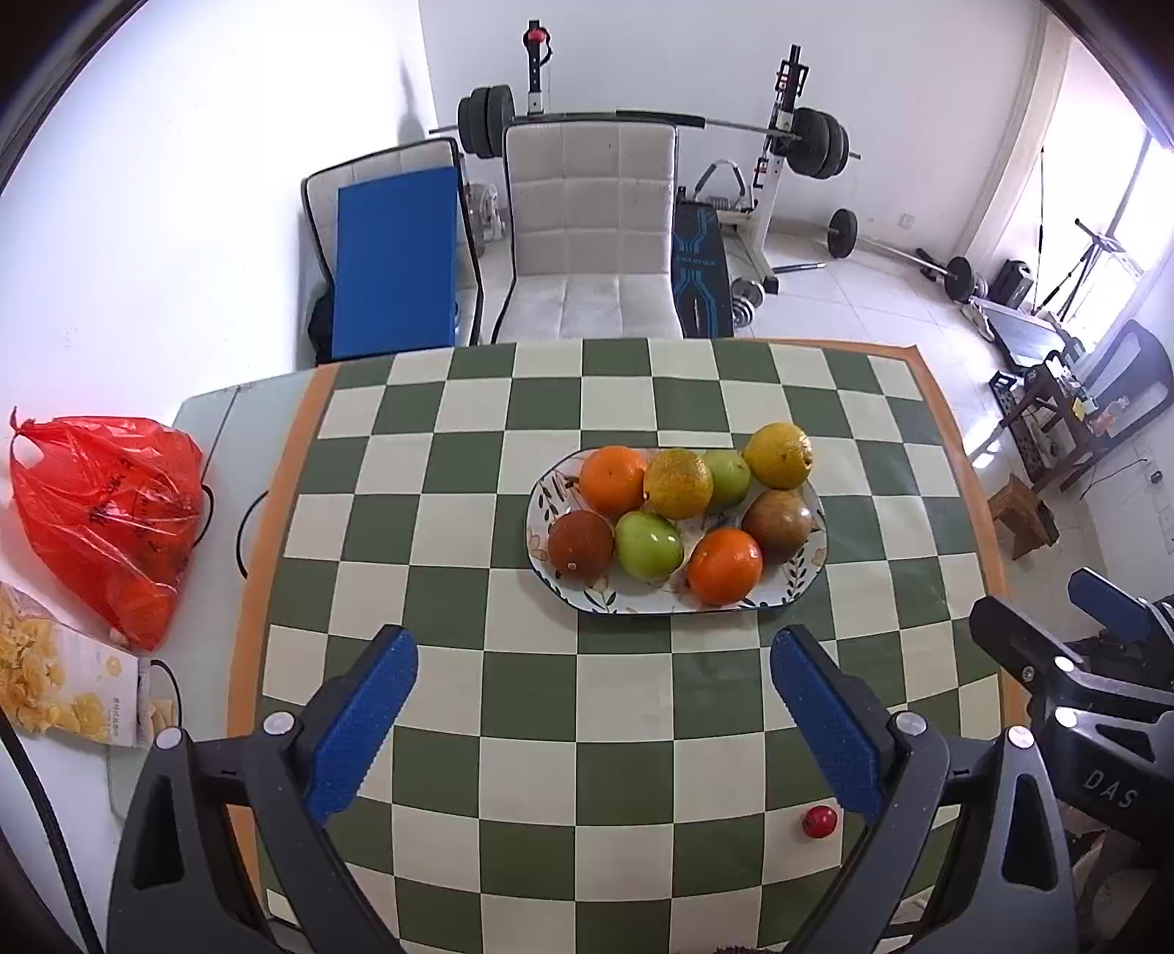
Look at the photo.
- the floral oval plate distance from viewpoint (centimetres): 37.2
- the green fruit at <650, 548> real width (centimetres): 5.1
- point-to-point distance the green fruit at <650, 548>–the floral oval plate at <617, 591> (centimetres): 5.5
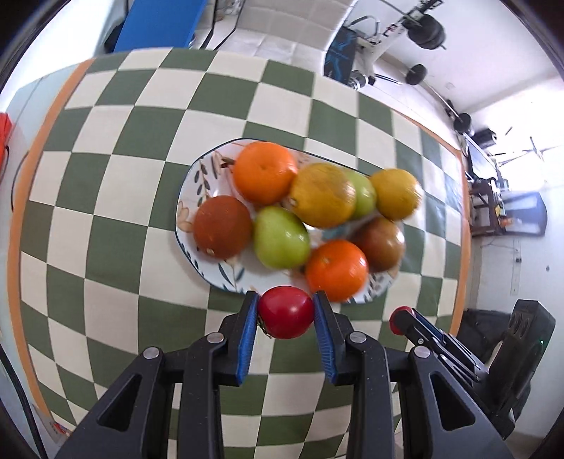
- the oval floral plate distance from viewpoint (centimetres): 21.0
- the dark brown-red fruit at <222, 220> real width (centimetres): 5.1
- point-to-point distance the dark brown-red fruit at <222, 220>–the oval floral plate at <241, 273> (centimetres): 6.6
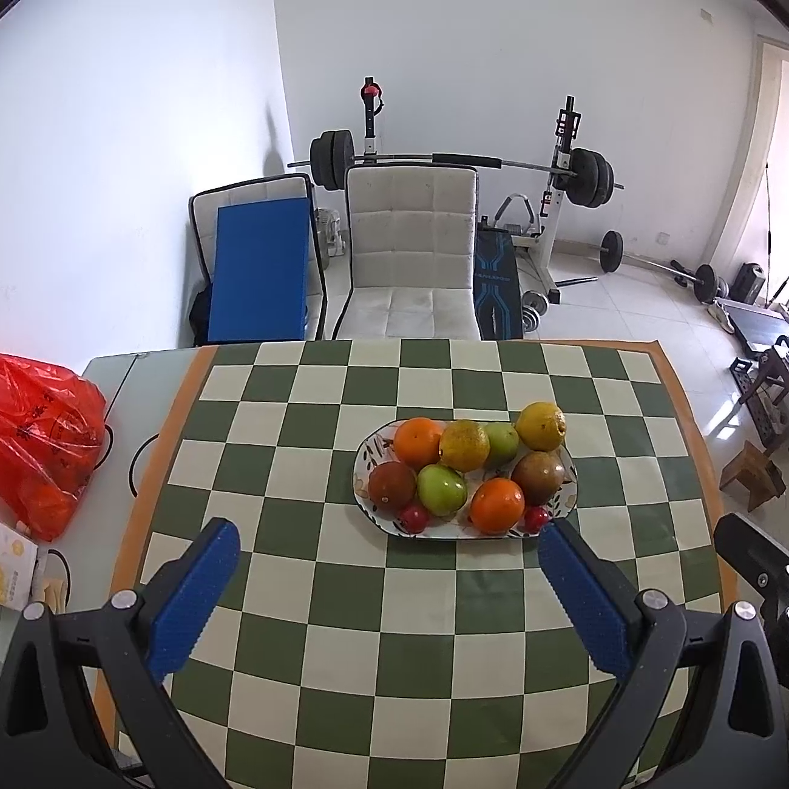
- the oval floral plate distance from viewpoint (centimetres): 45.7
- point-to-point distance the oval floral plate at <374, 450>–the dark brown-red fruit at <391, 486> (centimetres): 7.9
